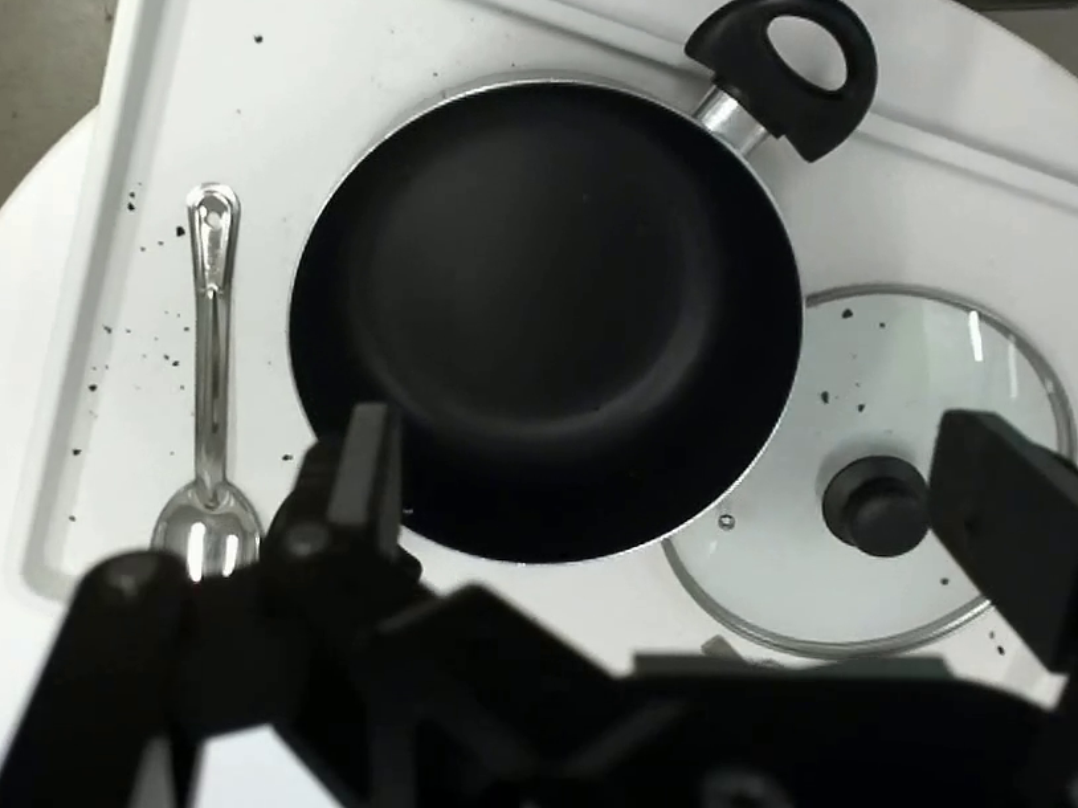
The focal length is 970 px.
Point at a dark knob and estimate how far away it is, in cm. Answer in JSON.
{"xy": [874, 494], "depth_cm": 57.9}
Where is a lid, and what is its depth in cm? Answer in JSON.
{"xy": [809, 560], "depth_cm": 62.5}
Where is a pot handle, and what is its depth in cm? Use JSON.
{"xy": [809, 114], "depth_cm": 43.4}
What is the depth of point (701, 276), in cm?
56.4
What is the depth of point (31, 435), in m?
0.60
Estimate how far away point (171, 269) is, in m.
0.58
